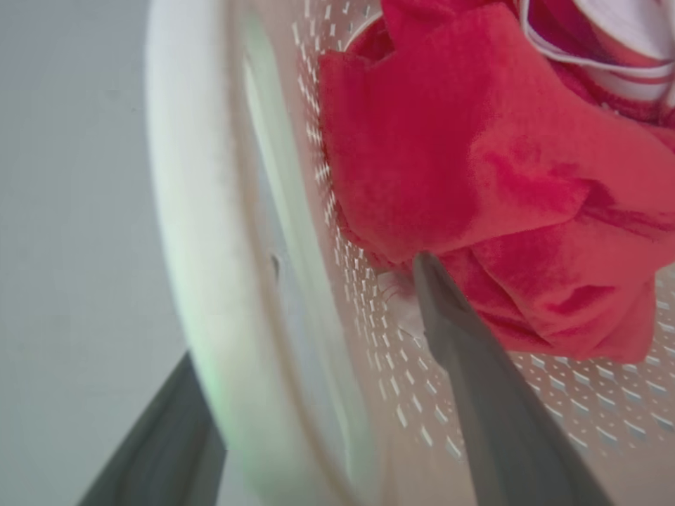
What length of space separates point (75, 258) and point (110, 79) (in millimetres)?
124

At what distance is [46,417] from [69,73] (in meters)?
0.26

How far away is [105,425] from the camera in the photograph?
279mm

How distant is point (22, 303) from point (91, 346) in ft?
0.19

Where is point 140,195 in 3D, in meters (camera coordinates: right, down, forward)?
(-0.130, -0.039, 0.232)

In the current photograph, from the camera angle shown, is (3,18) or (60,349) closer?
(3,18)

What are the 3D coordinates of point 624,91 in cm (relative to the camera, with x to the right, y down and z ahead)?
(12.0, -6.7, 13.2)

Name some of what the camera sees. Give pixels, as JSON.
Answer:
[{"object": "white handle", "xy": [186, 211]}]

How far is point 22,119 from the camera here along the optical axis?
22.2 centimetres

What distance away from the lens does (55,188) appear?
0.23 metres

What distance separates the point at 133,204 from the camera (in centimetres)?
23.4

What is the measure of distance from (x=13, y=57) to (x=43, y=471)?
0.999 ft

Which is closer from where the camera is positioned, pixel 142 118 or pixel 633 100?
pixel 633 100

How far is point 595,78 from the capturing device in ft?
0.43

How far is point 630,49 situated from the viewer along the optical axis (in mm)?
119

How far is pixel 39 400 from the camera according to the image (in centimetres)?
27.8

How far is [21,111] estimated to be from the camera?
22.1cm
